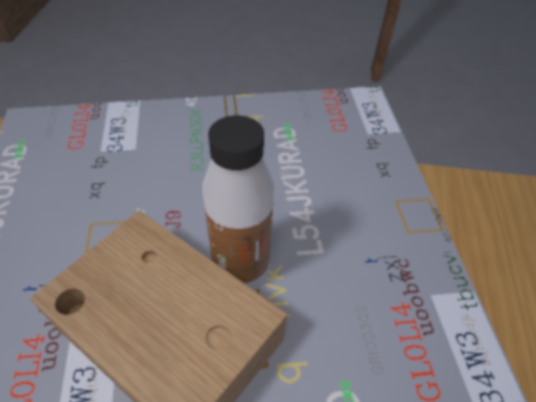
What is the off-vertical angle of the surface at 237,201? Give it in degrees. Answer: 18°.
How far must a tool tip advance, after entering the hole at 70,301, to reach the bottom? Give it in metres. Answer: 0.02 m.
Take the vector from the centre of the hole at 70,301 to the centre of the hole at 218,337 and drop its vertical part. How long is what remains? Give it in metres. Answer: 0.10 m.
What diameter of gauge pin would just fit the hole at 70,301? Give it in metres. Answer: 0.02 m.
